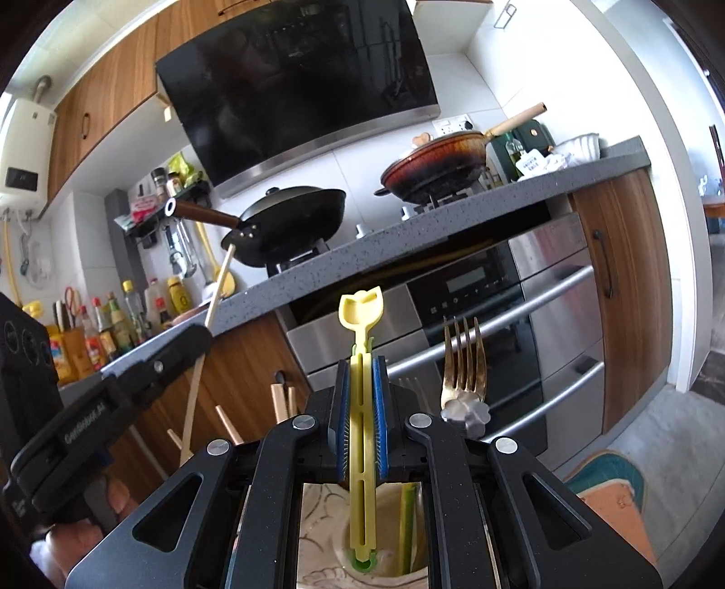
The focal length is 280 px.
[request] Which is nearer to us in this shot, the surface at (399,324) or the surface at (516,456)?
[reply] The surface at (516,456).
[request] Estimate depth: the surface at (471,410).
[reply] 137 millimetres.
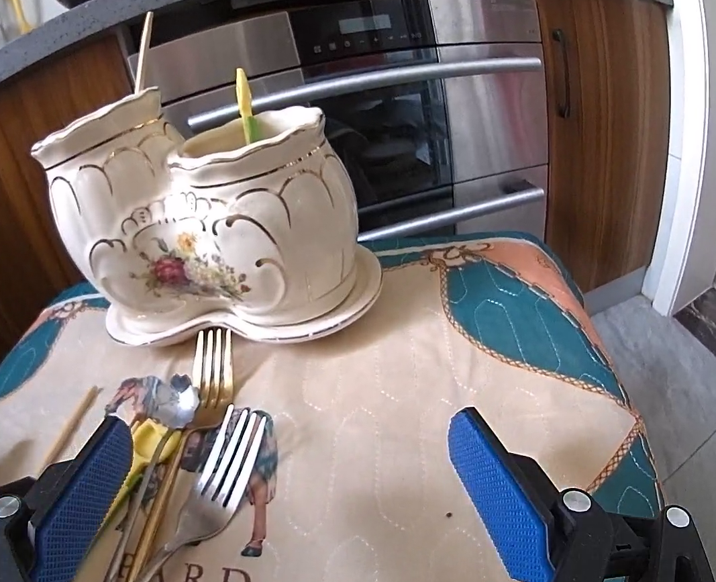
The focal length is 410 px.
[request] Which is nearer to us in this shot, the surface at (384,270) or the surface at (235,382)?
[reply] The surface at (235,382).
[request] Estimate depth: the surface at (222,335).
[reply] 228 millimetres.
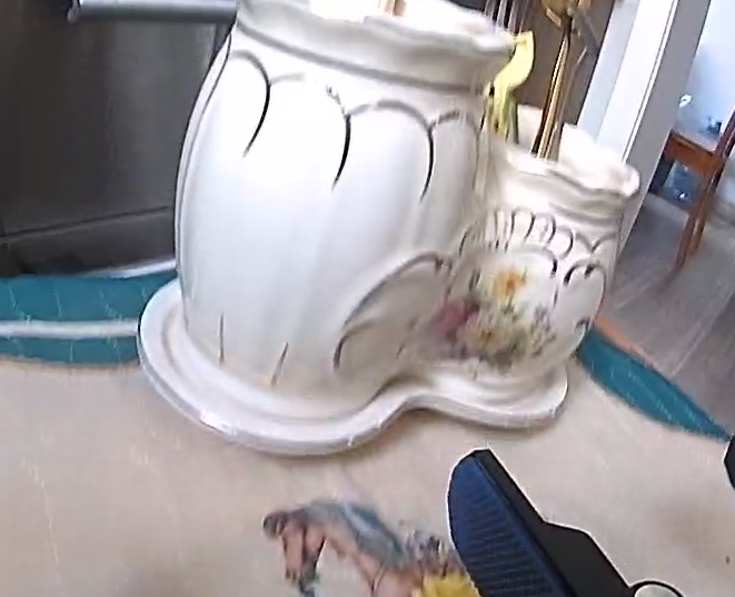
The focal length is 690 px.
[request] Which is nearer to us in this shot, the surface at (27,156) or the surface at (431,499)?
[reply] The surface at (431,499).
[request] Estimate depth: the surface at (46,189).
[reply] 447 millimetres.
